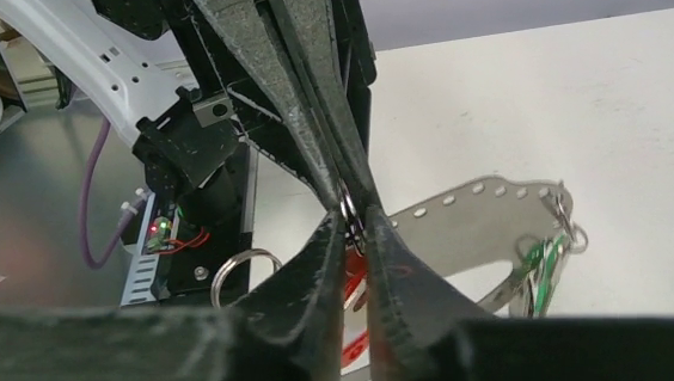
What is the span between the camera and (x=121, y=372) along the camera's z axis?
0.106ft

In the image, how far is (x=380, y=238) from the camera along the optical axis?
0.117 metres

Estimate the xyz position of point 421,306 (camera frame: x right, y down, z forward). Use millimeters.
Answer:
(13, 18, 80)

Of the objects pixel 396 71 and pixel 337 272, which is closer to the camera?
pixel 337 272

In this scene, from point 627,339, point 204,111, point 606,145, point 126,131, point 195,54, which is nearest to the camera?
point 627,339

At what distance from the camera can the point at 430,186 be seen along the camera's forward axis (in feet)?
1.795

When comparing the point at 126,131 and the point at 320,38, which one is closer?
the point at 320,38

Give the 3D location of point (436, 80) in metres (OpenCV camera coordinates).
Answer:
(0.130, -0.144, 0.660)

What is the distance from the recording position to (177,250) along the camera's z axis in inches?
21.16

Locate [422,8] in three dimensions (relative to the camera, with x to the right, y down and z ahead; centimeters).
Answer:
(12.5, -26.6, 73.3)

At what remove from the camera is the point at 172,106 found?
45.6cm

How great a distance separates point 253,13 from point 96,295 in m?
0.458

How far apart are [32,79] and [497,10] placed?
0.676 m

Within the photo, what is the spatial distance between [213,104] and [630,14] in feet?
2.325

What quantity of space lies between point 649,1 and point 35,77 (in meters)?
0.905

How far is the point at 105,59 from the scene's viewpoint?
1.442 feet

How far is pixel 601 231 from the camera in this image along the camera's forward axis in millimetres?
480

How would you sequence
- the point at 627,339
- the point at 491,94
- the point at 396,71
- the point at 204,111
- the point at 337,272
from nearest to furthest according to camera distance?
1. the point at 627,339
2. the point at 337,272
3. the point at 204,111
4. the point at 491,94
5. the point at 396,71

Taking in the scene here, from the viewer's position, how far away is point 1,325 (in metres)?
0.035

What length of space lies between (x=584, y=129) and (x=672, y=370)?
0.599 meters

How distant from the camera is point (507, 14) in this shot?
0.748 metres

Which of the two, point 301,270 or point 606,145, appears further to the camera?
point 606,145

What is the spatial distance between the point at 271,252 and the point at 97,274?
0.184m
